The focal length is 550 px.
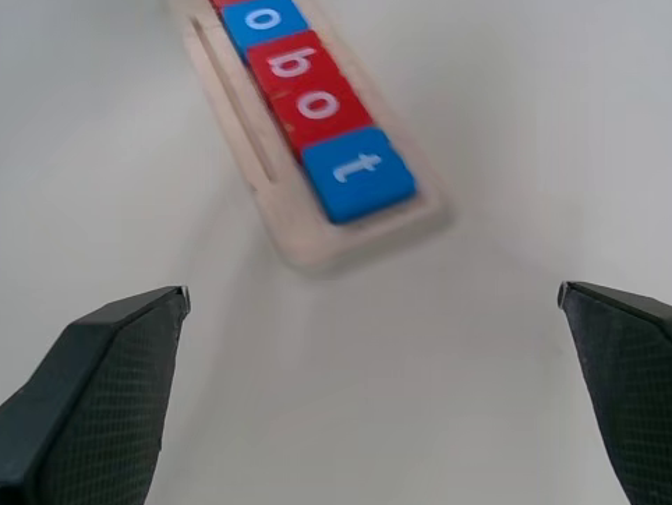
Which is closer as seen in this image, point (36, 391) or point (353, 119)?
point (36, 391)

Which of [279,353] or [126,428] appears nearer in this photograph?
[126,428]

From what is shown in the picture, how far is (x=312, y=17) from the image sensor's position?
0.251 meters

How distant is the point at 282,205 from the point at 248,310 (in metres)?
0.041

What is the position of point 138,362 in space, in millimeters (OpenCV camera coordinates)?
(-28, 16, 80)

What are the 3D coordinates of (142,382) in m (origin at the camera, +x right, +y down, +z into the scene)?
(-0.028, 0.019, 0.081)

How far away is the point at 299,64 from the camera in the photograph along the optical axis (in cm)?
22.8

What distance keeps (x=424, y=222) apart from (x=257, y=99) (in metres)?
0.087

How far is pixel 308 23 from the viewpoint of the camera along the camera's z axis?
24.7cm

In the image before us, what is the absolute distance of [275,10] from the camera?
9.78 inches

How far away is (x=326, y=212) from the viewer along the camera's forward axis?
0.193 metres

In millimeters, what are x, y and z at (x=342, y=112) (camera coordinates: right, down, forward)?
(2, -54, 212)

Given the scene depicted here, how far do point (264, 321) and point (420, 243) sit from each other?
0.190 feet

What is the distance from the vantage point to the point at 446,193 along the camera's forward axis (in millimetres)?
194

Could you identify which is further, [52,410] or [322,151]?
[322,151]

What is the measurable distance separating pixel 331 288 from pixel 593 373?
0.101 metres

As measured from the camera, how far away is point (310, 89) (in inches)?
8.63

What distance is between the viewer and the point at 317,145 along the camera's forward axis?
0.204m

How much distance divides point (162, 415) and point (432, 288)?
10.7 cm

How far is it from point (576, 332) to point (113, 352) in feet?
0.254

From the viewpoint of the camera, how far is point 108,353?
7.0 cm
